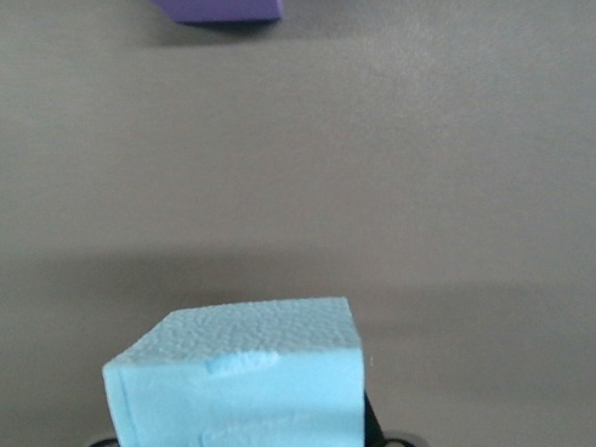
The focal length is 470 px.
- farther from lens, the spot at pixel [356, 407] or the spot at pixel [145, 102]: The spot at pixel [145, 102].
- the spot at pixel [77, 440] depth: 30 cm.
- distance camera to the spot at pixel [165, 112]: 27 cm.
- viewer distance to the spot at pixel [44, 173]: 28 cm.
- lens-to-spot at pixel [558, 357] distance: 29 cm.
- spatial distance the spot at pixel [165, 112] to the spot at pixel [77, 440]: 22 cm.
